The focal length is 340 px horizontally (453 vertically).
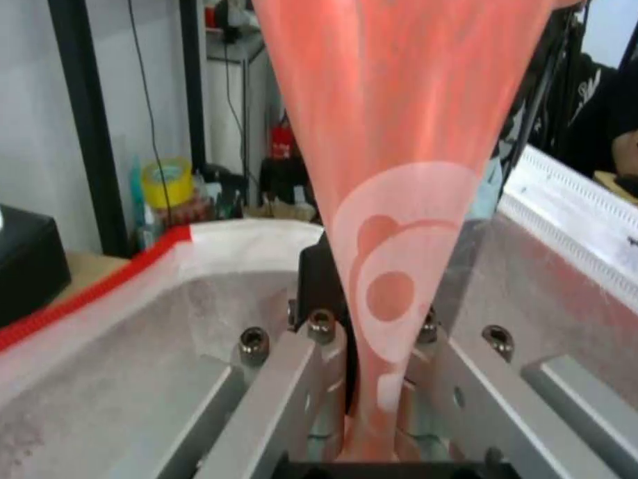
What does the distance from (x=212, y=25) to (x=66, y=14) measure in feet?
3.819

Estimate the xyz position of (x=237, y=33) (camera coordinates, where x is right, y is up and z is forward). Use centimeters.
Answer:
(-40.8, 76.8, 168.7)

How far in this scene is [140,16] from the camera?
0.873 meters

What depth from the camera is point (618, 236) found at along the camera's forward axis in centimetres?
16.7

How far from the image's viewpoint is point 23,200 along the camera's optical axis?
2.045 feet

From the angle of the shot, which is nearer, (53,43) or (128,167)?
(53,43)

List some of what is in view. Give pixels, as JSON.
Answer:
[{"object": "cup", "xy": [404, 165]}]

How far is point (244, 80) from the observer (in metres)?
1.558

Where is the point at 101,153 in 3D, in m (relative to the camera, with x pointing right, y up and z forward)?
(-0.434, 0.128, 0.673)

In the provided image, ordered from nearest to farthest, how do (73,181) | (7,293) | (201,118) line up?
(7,293)
(73,181)
(201,118)

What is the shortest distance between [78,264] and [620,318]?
0.713 m

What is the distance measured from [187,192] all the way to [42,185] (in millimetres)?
279

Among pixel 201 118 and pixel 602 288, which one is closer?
pixel 602 288

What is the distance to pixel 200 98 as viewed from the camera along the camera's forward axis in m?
1.144

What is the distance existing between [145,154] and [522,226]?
99.4cm

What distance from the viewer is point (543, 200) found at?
194 millimetres

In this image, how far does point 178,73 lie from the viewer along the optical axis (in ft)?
3.531

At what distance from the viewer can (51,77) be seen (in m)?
0.643
